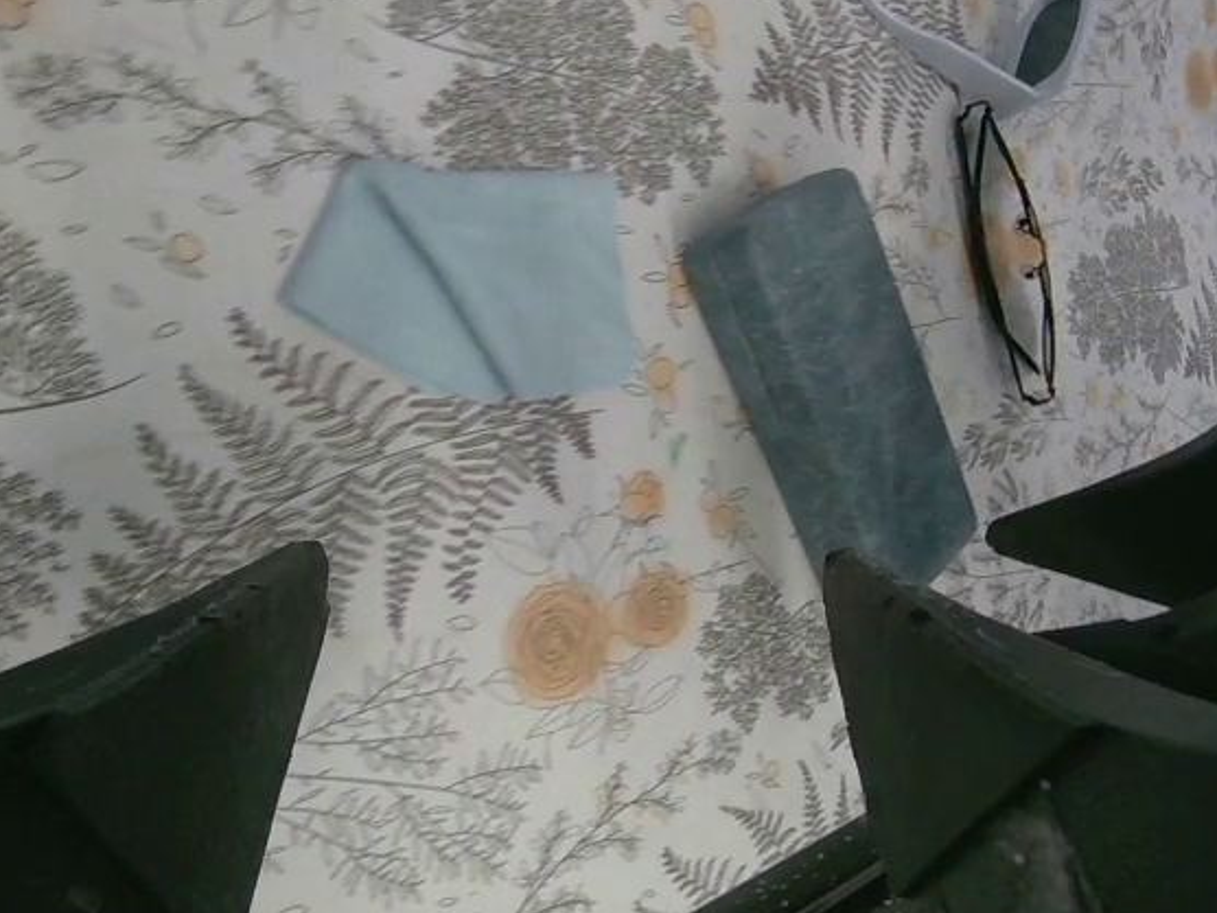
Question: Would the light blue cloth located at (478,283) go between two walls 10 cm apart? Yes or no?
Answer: Yes

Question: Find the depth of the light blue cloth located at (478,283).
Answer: 26 cm

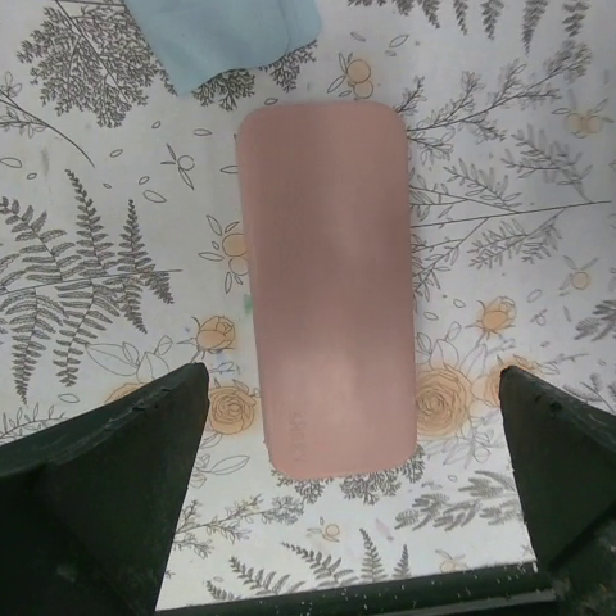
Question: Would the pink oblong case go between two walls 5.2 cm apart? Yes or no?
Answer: No

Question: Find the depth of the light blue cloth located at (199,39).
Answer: 21 cm

